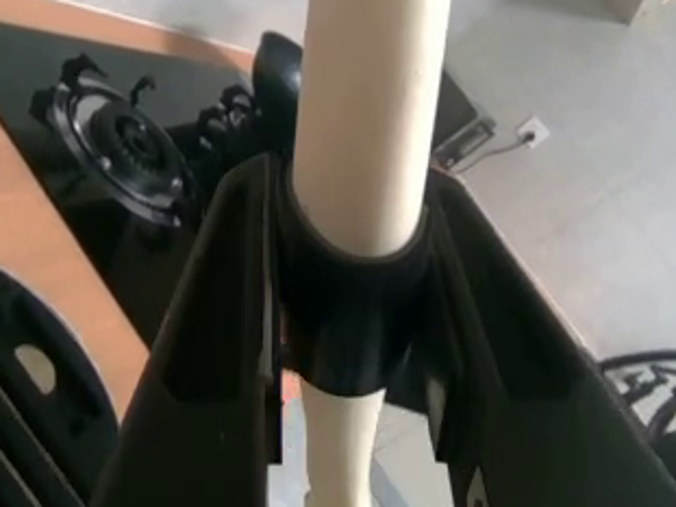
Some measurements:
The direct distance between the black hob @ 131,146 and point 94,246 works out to 0.16 m.
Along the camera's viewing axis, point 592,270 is 1.85 m out.
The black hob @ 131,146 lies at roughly 0.79 m from the camera.
